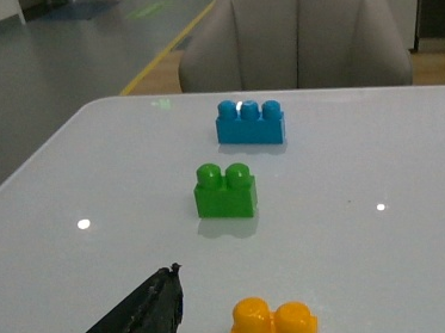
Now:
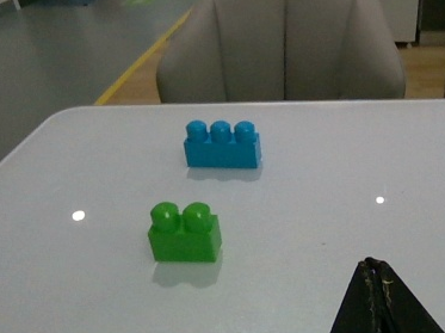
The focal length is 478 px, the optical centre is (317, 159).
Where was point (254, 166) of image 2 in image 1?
[280, 141]
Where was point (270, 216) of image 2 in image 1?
[298, 181]
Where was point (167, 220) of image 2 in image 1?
[211, 178]
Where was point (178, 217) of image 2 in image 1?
[220, 177]
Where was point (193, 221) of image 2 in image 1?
[235, 179]
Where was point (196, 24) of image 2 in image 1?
[214, 22]
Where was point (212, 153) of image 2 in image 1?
[242, 129]
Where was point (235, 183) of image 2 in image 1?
[263, 155]
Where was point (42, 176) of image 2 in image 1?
[84, 154]
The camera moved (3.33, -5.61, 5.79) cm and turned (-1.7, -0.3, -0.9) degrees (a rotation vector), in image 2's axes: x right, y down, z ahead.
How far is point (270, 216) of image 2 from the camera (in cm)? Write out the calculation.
In image 1: (298, 181)
Lens distortion: small
With the camera's turn undone = (298, 181) rotated by (1.7, 0.3, 0.9) degrees = (300, 167)
Disparity in y = 167 − 216 = -49 px
Pixels from centre = 167 − 159 = 8 px
Depth = (focal length × move down − pixels from centre × move ahead) / disparity = (478 × (-5.61) − 8 × 5.79) / (-49) = (-2681.58 − 46.32) / (-49) = -2727.9 / (-49) = 55.7 cm
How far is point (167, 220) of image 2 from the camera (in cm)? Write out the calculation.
In image 1: (211, 178)
Lens distortion: small
With the camera's turn undone = (211, 178) rotated by (1.7, 0.3, 0.9) degrees = (214, 162)
Disparity in y = 162 − 220 = -58 px
Pixels from centre = 162 − 159 = 3 px
Depth = (focal length × move down − pixels from centre × move ahead) / disparity = (478 × (-5.61) − 3 × 5.79) / (-58) = (-2681.58 − 17.37) / (-58) = -2698.95 / (-58) = 46.5 cm
